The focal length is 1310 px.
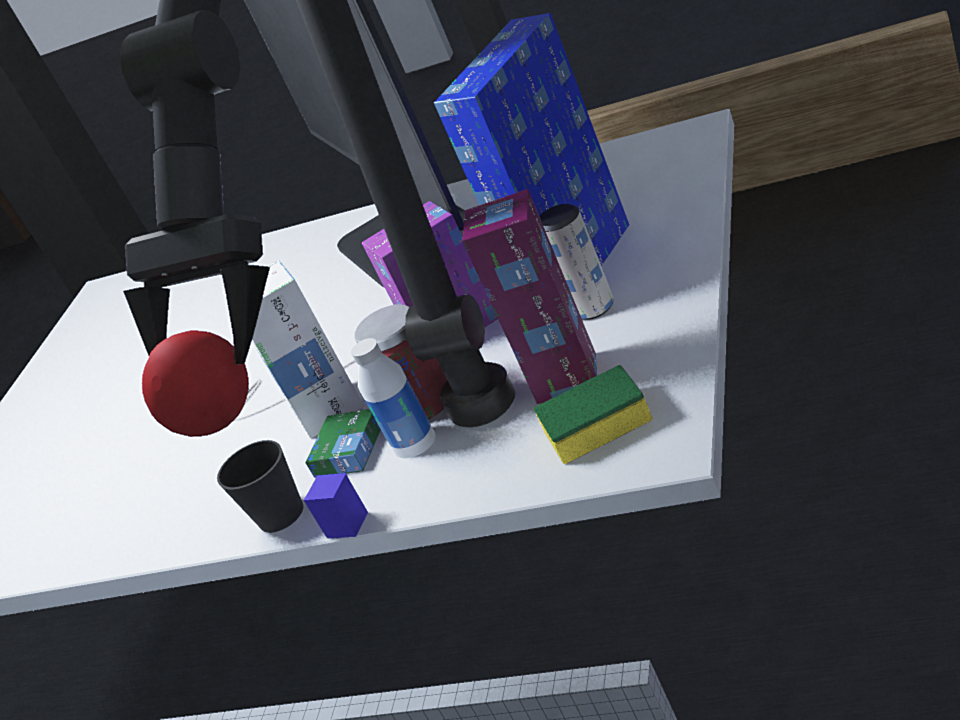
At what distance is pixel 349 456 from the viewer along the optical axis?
1.46 meters

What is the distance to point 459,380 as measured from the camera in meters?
1.44

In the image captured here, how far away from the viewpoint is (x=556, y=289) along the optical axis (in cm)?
135.9

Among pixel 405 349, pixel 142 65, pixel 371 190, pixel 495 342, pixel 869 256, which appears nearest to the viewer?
pixel 142 65

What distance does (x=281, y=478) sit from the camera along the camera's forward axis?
4.630 ft

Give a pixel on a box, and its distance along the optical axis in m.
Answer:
(301, 354), 1.516 m

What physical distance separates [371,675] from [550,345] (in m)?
0.90

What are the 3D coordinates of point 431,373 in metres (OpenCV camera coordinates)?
(-0.055, 0.015, 1.479)

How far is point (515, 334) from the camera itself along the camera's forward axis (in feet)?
4.57

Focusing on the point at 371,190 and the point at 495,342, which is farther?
the point at 495,342

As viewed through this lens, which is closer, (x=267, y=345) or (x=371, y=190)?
(x=371, y=190)

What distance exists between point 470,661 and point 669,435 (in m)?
0.84

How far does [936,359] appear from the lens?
2.18m

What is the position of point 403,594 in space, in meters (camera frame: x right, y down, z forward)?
(-0.130, 0.398, 2.221)

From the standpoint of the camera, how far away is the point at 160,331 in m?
1.01

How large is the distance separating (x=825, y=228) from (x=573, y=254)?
4.210 ft

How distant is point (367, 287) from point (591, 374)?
50.4cm

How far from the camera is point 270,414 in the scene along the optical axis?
1647mm
